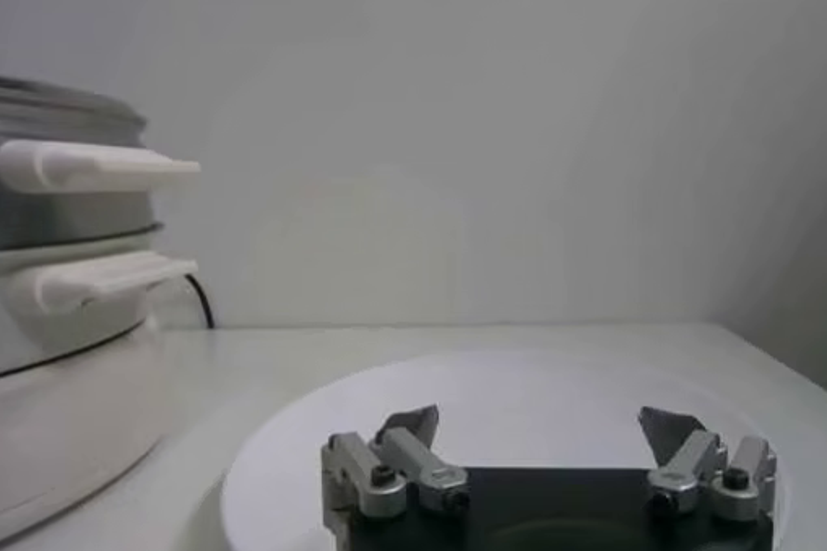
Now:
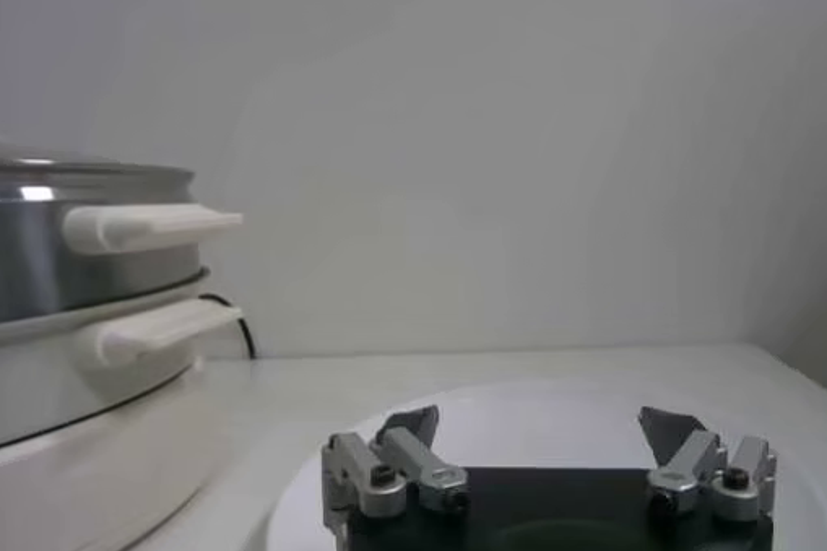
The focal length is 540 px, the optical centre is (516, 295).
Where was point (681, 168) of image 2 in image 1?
[651, 145]
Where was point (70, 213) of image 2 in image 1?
[4, 146]
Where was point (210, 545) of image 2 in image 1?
[160, 505]
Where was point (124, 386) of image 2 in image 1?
[67, 337]
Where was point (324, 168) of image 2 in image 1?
[288, 131]
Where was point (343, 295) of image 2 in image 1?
[306, 263]
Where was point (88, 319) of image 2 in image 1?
[26, 261]
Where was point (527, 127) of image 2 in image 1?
[498, 97]
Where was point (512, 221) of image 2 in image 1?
[481, 193]
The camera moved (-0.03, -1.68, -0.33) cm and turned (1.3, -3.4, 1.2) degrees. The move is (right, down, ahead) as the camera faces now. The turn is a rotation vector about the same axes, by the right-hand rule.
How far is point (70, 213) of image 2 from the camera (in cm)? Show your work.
Same point in image 1: (4, 146)
Lens distortion: small
Without the rotation = (4, 146) rotated by (-1.3, 3.4, -1.2) degrees = (62, 176)
Disparity in y = 176 − 213 = -37 px
Pixels from centre = 176 − 295 = -119 px
Depth = (focal length × move down − pixels from centre × move ahead) / disparity = (540 × (-1.68) − (-119) × (-0.33)) / (-37) = (-907.2 − 39.27) / (-37) = -946.47 / (-37) = 25.6 cm
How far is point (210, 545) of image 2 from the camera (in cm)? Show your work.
Same point in image 1: (160, 505)
Lens distortion: small
Without the rotation = (160, 505) rotated by (-1.3, 3.4, -1.2) degrees = (206, 518)
Disparity in y = 518 − 545 = -27 px
Pixels from centre = 518 − 295 = 223 px
Depth = (focal length × move down − pixels from centre × move ahead) / disparity = (540 × (-1.68) − 223 × (-0.33)) / (-27) = (-907.2 − (-73.59)) / (-27) = -833.61 / (-27) = 30.9 cm
